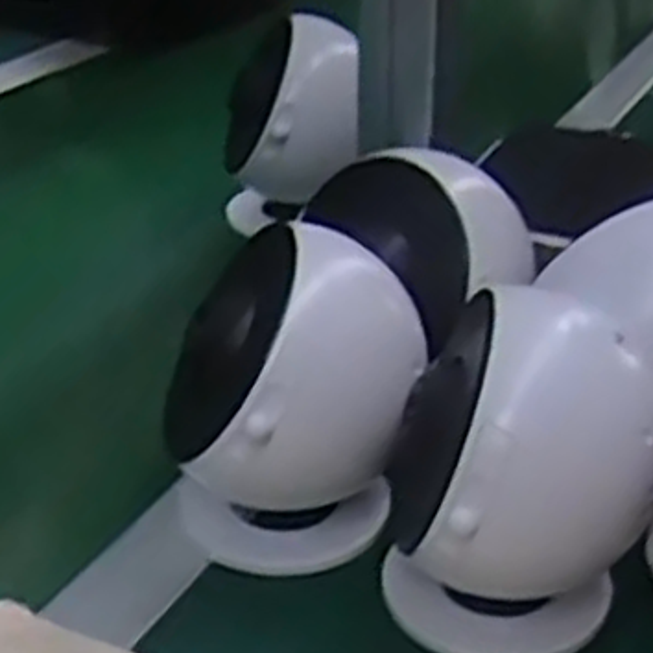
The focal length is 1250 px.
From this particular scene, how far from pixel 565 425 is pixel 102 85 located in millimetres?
994

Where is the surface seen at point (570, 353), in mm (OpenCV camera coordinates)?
(82, 9, 414)

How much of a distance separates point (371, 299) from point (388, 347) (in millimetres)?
20

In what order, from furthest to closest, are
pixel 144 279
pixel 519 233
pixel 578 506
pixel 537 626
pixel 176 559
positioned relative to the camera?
1. pixel 144 279
2. pixel 519 233
3. pixel 176 559
4. pixel 537 626
5. pixel 578 506

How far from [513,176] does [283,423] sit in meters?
0.357

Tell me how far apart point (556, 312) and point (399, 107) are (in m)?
0.220

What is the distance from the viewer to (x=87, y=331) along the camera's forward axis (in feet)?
5.018

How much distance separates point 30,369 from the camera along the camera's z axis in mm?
1559

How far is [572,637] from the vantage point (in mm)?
445

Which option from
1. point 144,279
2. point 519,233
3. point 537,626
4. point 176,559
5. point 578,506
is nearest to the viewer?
point 578,506

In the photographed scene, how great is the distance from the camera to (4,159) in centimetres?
140.4

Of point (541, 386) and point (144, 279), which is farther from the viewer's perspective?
point (144, 279)

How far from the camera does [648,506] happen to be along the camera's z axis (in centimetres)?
41.5

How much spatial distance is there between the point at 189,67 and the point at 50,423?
0.548m

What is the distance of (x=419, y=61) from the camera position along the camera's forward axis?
60.0 centimetres

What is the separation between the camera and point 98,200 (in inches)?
56.21

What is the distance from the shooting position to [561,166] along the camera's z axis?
2.361 ft

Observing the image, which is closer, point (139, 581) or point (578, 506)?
point (578, 506)

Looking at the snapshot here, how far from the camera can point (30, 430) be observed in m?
1.596

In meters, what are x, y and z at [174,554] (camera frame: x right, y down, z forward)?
(-0.060, 0.090, 0.497)

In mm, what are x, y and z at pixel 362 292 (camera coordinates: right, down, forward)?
(14, -13, 469)

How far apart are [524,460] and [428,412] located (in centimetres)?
5.2
